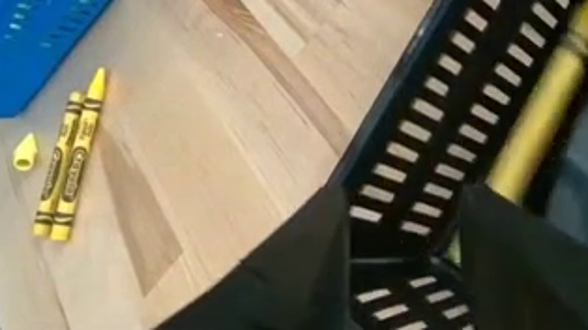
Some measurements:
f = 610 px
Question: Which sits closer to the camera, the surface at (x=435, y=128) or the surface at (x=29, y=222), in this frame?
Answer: The surface at (x=435, y=128).

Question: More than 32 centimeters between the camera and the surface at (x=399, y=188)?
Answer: No.

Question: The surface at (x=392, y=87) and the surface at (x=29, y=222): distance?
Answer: Approx. 27.4 centimeters.

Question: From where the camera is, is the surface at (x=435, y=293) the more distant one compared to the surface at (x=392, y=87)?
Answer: Yes.

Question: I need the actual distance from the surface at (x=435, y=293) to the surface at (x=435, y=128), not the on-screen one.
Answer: Approx. 5.0 centimeters.

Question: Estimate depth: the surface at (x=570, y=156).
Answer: Approx. 17.4 centimeters.

